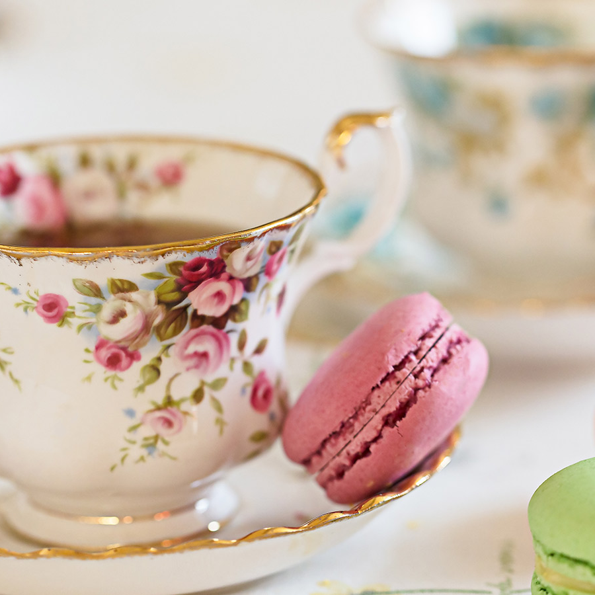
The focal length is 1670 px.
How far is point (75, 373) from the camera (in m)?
0.329
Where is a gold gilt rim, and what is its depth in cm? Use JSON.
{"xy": [111, 249], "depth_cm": 31.2}
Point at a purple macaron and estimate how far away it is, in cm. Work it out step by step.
Location: (385, 399)
Opposite edges: (315, 473), (457, 325)
Span in the image = √((457 − 315)² + (473 − 325)²) = 205 px
Real span ≈ 4.0 cm
Depth = focal length × real span / span in the image = 1670 × 4.0 / 205 = 32.6 cm
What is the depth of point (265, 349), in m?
0.350
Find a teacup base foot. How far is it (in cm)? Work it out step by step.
Location: (120, 526)
Opposite edges: (10, 528), (235, 514)
Span in the image = √((235 − 10)² + (528 − 514)²) = 225 px
Real span ≈ 4.6 cm
Depth = focal length × real span / span in the image = 1670 × 4.6 / 225 = 34.1 cm
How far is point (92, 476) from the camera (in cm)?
33.3
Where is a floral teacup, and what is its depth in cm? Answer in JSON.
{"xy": [127, 317], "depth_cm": 32.2}
